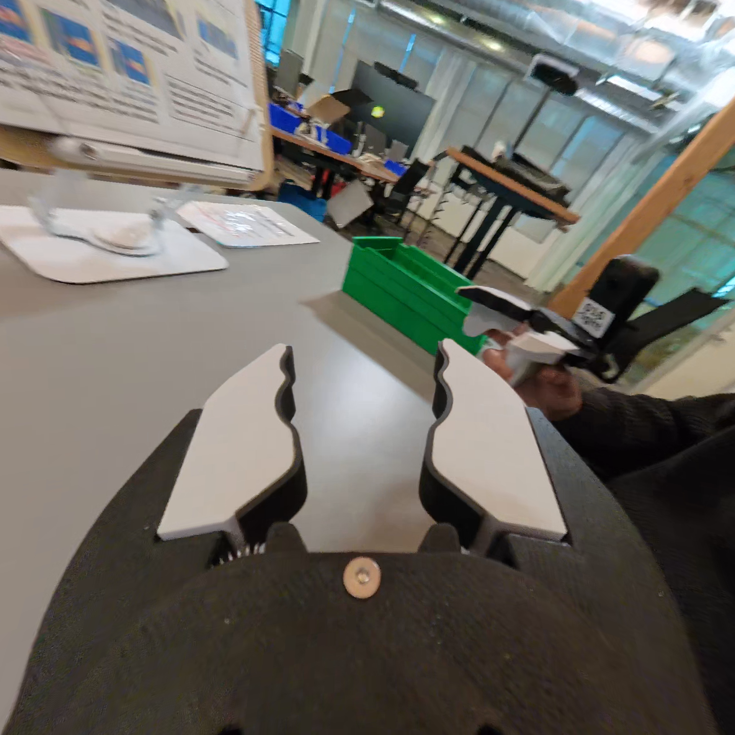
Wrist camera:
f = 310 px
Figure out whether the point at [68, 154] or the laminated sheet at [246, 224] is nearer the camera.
the point at [68, 154]

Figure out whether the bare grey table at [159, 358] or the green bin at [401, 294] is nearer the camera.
the bare grey table

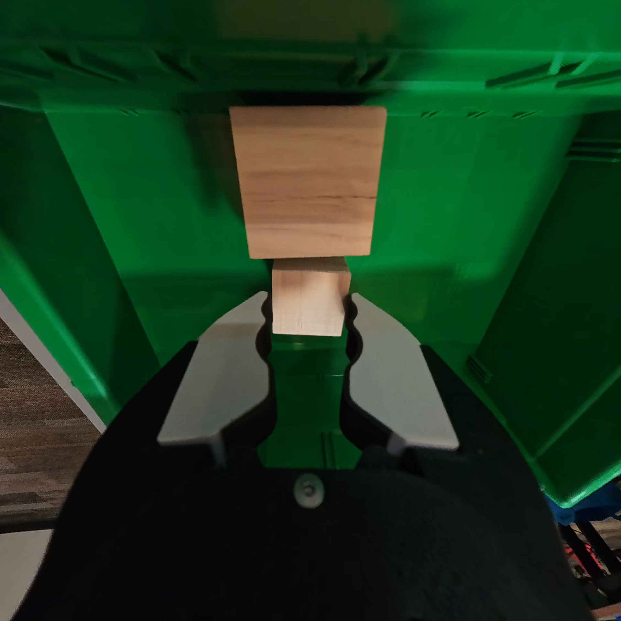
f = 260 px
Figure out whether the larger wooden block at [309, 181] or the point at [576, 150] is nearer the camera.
the larger wooden block at [309, 181]

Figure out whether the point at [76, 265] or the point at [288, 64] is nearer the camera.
the point at [288, 64]

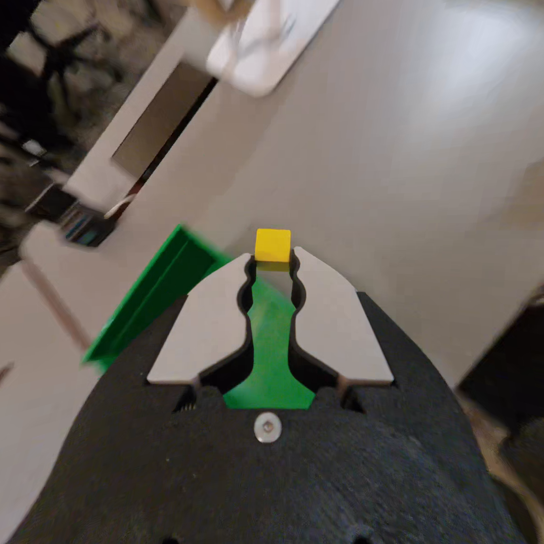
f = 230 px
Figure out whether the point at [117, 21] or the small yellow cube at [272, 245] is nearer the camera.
the small yellow cube at [272, 245]

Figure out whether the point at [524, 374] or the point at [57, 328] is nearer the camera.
the point at [524, 374]

